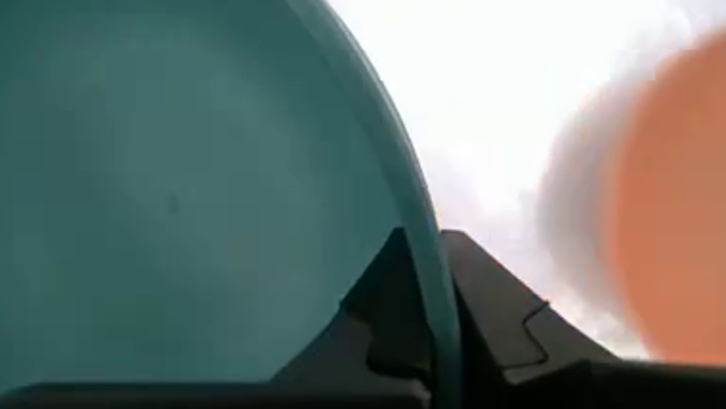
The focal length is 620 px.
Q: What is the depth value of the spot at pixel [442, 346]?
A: 7.6 cm
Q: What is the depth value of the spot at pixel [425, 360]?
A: 6.5 cm
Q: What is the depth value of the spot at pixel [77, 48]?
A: 12.0 cm
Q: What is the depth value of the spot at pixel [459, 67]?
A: 31.7 cm
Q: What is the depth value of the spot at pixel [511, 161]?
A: 31.5 cm
